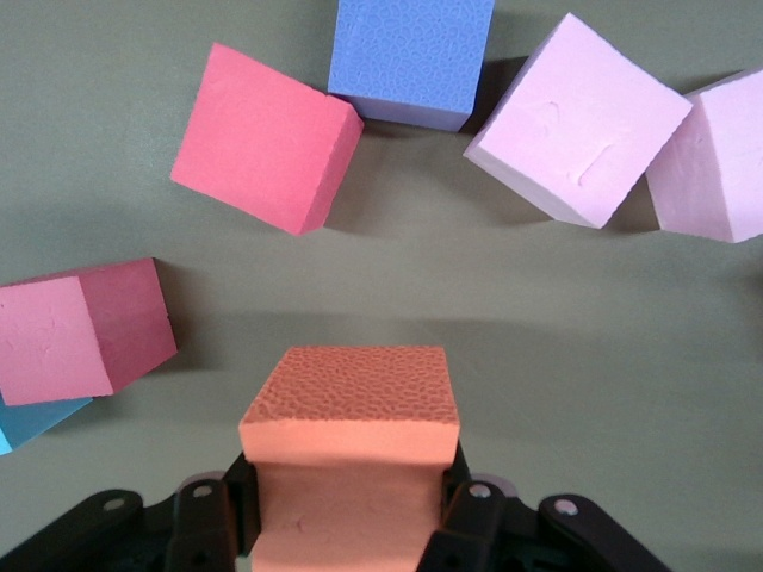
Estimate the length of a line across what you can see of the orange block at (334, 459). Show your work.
Physical size ≈ 5.8 cm
Opposite edges: (248, 459), (452, 459)
Size in the image = 452 - 248 = 204 px
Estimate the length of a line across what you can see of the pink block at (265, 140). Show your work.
Physical size ≈ 5.7 cm
Opposite edges: (236, 206), (293, 80)
Size in the image = √((293 - 236)² + (206 - 80)²) = 138 px
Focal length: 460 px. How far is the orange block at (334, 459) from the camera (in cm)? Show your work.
Distance from the camera = focal length · physical size / size in the image = 460 · 5.8 / 204 = 13.1 cm
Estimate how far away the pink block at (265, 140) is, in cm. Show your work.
Distance from the camera = focal length · physical size / size in the image = 460 · 5.7 / 138 = 19.0 cm
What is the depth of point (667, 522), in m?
0.285
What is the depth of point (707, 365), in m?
0.262
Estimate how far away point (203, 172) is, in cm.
19.6
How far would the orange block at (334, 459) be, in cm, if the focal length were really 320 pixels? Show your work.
Distance from the camera = focal length · physical size / size in the image = 320 · 5.8 / 204 = 9.1 cm
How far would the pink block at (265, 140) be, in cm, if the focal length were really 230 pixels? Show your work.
Distance from the camera = focal length · physical size / size in the image = 230 · 5.7 / 138 = 9.5 cm
